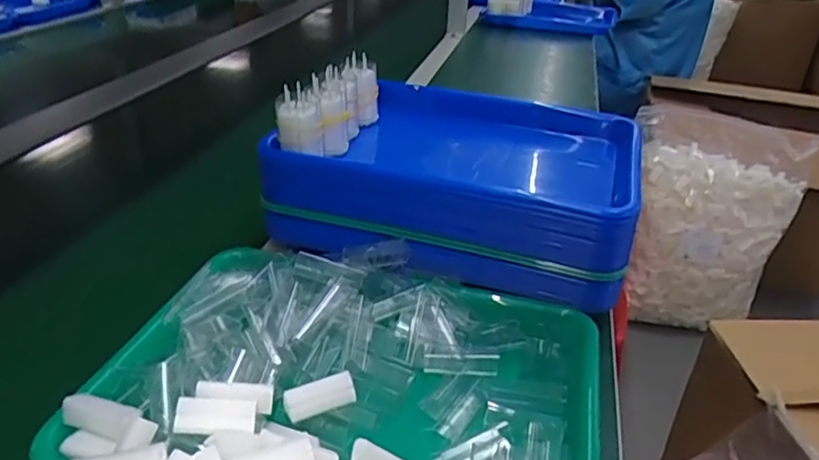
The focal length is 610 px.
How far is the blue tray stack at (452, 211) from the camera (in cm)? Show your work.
Opposite edges: (260, 139), (637, 221)
Real span ≈ 38.4 cm
Span in the image = √((637 - 260)² + (221 - 139)²) = 386 px
Distance = focal length · real span / span in the image = 610 · 38.4 / 386 = 60.7 cm
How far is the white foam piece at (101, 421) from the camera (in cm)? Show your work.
Opposite edges: (61, 403), (129, 426)
Real span ≈ 4.4 cm
Span in the image = √((129 - 61)² + (426 - 403)²) = 72 px
Distance = focal length · real span / span in the image = 610 · 4.4 / 72 = 37.3 cm
